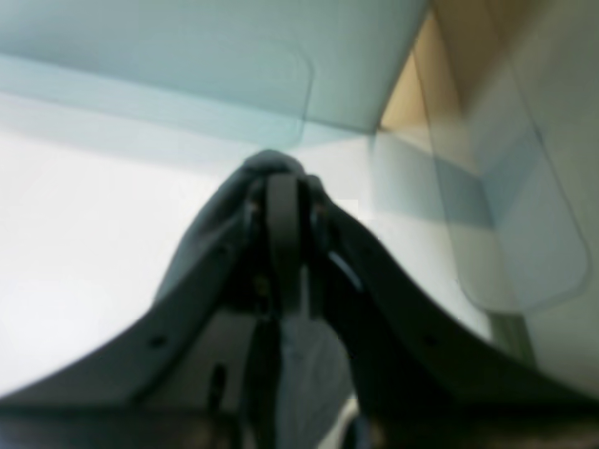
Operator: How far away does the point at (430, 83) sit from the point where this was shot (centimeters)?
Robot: Approximately 56.9 cm.
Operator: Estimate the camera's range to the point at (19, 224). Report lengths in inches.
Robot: Approximately 13.8 in.
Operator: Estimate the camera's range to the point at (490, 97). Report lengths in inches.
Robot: Approximately 18.4 in.
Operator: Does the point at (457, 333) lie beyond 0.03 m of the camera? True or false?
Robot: True.
